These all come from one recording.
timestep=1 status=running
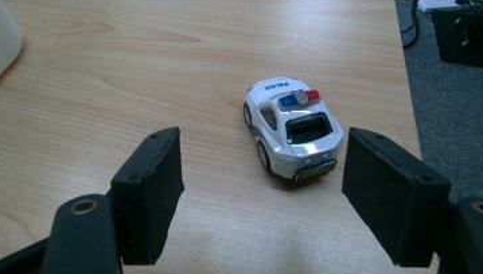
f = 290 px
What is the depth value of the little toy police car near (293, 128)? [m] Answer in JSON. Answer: {"estimate_m": 0.145}
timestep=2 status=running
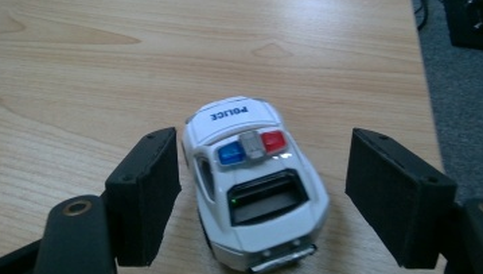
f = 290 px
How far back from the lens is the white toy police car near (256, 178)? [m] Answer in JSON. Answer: {"estimate_m": 0.085}
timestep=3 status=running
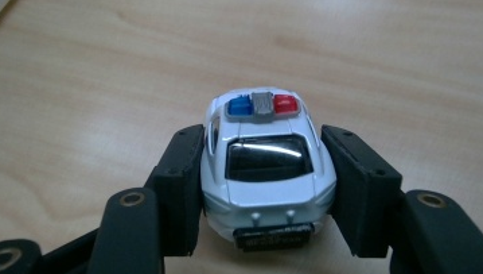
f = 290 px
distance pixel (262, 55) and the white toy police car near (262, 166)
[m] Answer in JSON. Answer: {"estimate_m": 0.080}
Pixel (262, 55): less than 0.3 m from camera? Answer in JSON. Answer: {"estimate": true}
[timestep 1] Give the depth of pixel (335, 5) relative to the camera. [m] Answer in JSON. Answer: {"estimate_m": 0.249}
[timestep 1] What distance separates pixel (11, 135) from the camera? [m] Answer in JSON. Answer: {"estimate_m": 0.174}
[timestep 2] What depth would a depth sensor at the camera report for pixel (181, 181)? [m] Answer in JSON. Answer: {"estimate_m": 0.109}
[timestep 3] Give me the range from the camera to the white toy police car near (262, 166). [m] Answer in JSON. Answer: {"estimate_m": 0.081}
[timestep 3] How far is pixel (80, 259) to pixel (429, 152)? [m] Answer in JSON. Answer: {"estimate_m": 0.128}
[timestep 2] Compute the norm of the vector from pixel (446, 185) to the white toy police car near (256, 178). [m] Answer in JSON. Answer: {"estimate_m": 0.046}
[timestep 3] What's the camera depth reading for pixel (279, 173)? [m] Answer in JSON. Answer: {"estimate_m": 0.080}
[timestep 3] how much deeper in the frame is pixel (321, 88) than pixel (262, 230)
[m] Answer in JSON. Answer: {"estimate_m": 0.059}
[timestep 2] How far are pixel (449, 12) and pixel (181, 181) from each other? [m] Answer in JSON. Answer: {"estimate_m": 1.393}
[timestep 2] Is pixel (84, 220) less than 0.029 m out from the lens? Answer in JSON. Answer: {"estimate": false}
